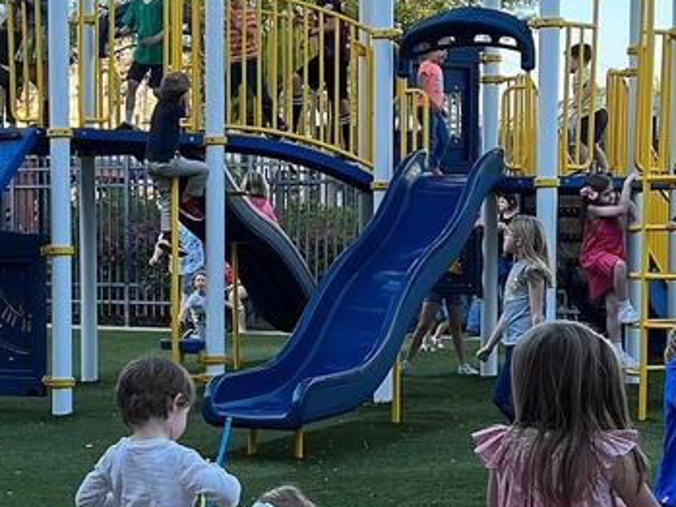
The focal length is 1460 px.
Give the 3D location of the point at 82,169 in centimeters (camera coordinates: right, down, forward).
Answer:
(-235, -78, 1336)

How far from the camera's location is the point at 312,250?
20.7 meters

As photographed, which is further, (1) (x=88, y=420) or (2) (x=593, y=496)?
(1) (x=88, y=420)

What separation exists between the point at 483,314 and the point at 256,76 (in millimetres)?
3534

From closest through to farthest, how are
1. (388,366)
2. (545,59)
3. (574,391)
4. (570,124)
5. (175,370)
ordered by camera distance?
1. (574,391)
2. (175,370)
3. (388,366)
4. (545,59)
5. (570,124)

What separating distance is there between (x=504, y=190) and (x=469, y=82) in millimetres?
1057

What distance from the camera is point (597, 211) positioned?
1130 centimetres

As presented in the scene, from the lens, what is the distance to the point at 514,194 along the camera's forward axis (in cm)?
1318

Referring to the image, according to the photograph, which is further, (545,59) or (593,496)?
(545,59)

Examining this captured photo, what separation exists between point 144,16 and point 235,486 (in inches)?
348

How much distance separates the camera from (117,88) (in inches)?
460

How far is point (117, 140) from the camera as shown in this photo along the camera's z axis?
1134cm

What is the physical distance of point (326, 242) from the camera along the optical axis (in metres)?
20.7

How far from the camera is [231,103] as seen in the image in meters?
12.2

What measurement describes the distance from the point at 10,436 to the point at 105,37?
4.57m

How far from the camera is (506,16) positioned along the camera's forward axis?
11916 millimetres

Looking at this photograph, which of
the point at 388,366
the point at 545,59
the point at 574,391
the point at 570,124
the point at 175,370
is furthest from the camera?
the point at 570,124

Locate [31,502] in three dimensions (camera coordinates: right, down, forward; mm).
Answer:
(-1553, 1264, 7304)

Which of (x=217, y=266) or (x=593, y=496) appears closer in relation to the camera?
(x=593, y=496)

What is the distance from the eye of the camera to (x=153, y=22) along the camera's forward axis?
39.5ft

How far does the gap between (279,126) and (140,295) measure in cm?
987

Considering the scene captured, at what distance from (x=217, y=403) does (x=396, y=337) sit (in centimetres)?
138

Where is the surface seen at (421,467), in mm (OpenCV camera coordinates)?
(471, 1212, 8285)
